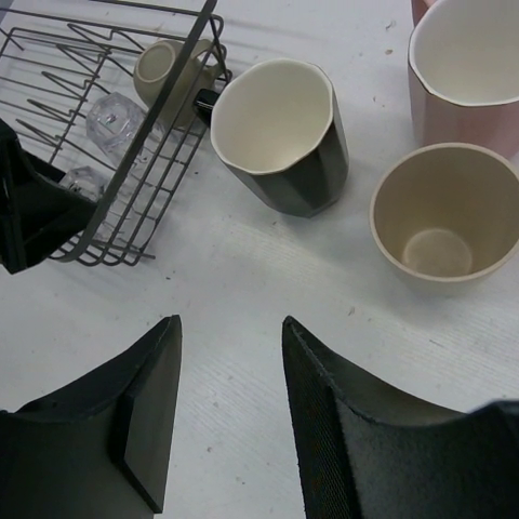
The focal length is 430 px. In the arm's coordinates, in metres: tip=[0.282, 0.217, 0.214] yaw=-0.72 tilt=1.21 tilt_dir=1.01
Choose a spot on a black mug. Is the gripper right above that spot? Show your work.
Black mug: pixel (274, 121)
Where the gripper would land: (333, 360)
Offset right in the image ≈ -0.012 m
Offset up in the image ≈ 0.153 m
Image right, in the arm's axes = (cos(yaw), sin(yaw)) = (cos(-0.72), sin(-0.72)) = (0.752, -0.659)
Image up, in the arm's axes = (-sin(yaw), cos(yaw)) = (0.659, 0.752)
Move = offset right * image right + offset up * image up = -0.012 * (0.752, -0.659) + 0.153 * (0.659, 0.752) = (0.092, 0.123) m
New position = tip + move = (0.282, 0.217) + (0.092, 0.123) = (0.374, 0.340) m
Length of the move = sqrt(0.092^2 + 0.123^2) = 0.154 m
Lined up (within 0.02 m)? 0.154 >= 0.02, so no
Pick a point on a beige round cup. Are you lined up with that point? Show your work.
Beige round cup: pixel (452, 208)
Where the gripper would land: (333, 360)
Offset right in the image ≈ 0.093 m
Offset up in the image ≈ 0.094 m
Image right, in the arm's axes = (cos(yaw), sin(yaw)) = (cos(-0.72), sin(-0.72)) = (0.752, -0.659)
Image up, in the arm's axes = (-sin(yaw), cos(yaw)) = (0.659, 0.752)
Move = offset right * image right + offset up * image up = 0.093 * (0.752, -0.659) + 0.094 * (0.659, 0.752) = (0.132, 0.009) m
New position = tip + move = (0.282, 0.217) + (0.132, 0.009) = (0.414, 0.226) m
Length of the move = sqrt(0.132^2 + 0.009^2) = 0.132 m
Lined up (within 0.02 m)? 0.132 >= 0.02, so no
